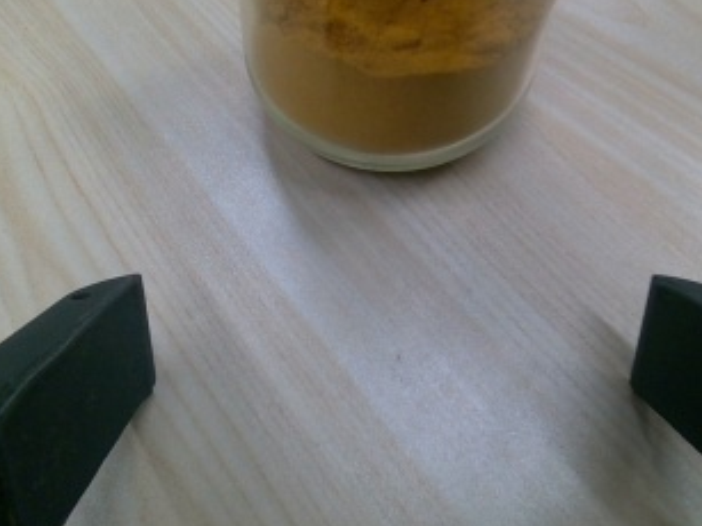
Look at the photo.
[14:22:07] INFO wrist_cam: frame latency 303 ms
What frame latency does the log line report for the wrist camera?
The log line reports a frame latency of 303 ms.

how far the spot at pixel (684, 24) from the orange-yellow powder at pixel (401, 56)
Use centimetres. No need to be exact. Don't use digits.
ten centimetres

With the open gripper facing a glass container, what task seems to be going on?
Grasping

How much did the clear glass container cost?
The photo doesn't show what the container cost, so I can't tell.

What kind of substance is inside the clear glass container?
Powder

